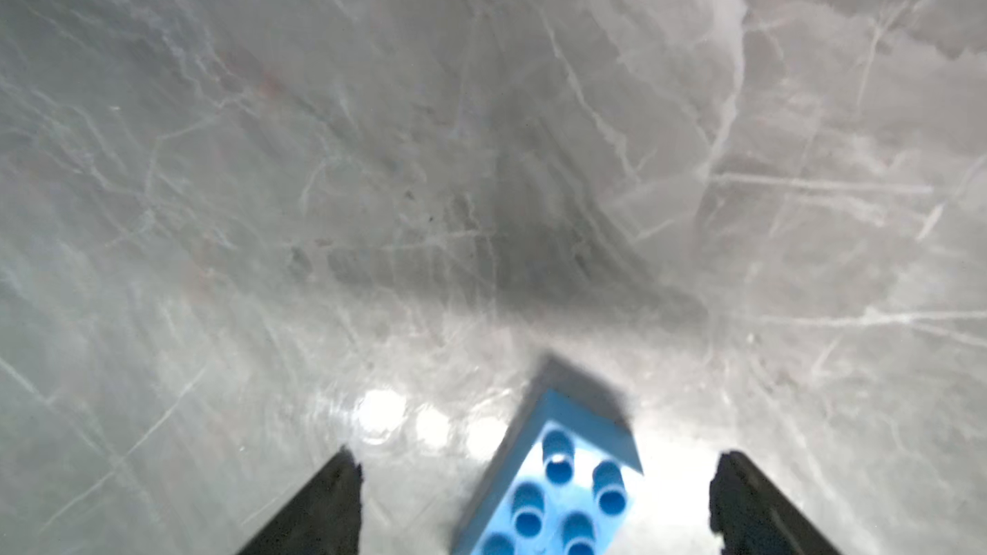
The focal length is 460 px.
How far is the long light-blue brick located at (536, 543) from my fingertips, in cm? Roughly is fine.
5
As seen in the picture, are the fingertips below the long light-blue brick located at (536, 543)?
no
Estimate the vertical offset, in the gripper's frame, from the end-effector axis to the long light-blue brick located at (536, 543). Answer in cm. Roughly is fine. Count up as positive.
-4
